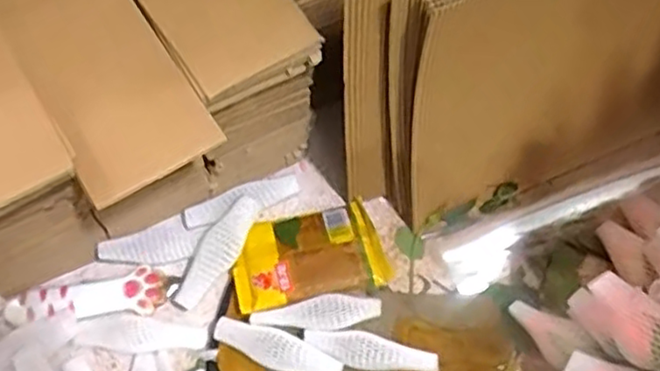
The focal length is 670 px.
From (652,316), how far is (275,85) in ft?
0.88

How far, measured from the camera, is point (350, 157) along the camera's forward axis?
1.633 feet

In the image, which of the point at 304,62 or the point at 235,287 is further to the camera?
the point at 235,287

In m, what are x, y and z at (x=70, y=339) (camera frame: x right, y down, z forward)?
(-0.180, 0.107, 0.464)

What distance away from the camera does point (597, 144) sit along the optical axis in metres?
0.55

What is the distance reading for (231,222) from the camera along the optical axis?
1.603ft

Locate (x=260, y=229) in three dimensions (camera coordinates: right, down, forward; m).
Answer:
(-0.052, 0.033, 0.502)

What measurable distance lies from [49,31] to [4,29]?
0.03m

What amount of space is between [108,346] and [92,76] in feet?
0.62

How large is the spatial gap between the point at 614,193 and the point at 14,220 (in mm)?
435

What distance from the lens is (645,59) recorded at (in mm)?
511

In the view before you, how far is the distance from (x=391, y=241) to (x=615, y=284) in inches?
6.73

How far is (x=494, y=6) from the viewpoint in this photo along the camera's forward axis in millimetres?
390

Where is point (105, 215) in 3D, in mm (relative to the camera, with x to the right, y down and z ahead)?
(-159, 21, 472)

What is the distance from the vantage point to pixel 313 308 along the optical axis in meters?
0.46

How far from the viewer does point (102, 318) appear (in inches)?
18.61

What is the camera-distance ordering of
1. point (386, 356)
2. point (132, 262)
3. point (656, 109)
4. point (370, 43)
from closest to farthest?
point (370, 43) < point (386, 356) < point (132, 262) < point (656, 109)

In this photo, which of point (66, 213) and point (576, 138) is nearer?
point (66, 213)

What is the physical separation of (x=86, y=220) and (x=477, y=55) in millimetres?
284

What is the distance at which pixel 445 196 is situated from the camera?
0.51 metres

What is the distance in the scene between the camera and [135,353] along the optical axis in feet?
1.52

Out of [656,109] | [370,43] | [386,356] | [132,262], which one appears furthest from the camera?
[656,109]

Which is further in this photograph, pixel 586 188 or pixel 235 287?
pixel 586 188
